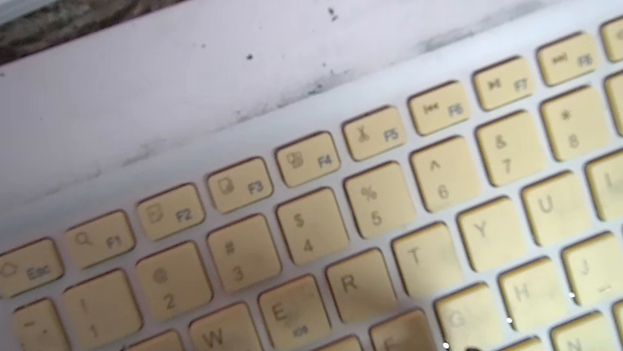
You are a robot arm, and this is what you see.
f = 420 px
Could you estimate how far the yellow keypad located at (580,193) is from the camera?
Options: 10 cm | 15 cm
10 cm
